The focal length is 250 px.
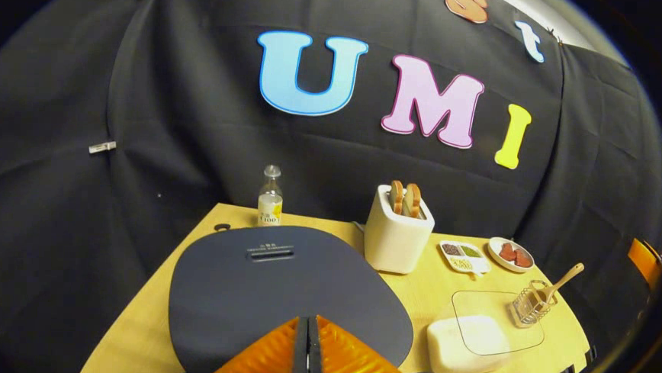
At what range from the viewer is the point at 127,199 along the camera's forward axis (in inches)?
26.26

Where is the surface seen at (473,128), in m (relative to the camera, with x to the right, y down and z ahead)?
(0.514, -0.246, 0.752)

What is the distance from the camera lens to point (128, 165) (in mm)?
649

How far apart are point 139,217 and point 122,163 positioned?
246mm

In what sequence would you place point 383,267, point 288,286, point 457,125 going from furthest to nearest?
1. point 457,125
2. point 383,267
3. point 288,286

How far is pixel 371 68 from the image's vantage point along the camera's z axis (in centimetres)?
67.5

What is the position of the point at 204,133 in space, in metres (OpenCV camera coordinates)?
(-0.398, -0.200, 0.688)

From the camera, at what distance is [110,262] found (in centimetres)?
58.0

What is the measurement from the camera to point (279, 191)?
0.613m

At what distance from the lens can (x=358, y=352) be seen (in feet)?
0.307

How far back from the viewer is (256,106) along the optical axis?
0.684m

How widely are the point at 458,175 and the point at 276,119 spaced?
65.7 cm

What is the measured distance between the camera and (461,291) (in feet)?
1.554

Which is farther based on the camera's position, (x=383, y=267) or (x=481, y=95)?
(x=481, y=95)

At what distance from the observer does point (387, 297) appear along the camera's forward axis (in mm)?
212

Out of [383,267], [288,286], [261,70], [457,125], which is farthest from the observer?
[457,125]

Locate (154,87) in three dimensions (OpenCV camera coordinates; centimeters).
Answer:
(-58.6, -41.0, 61.0)

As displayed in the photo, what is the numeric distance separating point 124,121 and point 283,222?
71.0 cm

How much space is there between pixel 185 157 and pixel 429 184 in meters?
0.836

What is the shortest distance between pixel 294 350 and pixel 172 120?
832mm

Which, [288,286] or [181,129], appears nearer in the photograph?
[288,286]

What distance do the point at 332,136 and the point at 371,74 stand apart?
26.4 cm

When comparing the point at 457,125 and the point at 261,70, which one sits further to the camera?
the point at 457,125
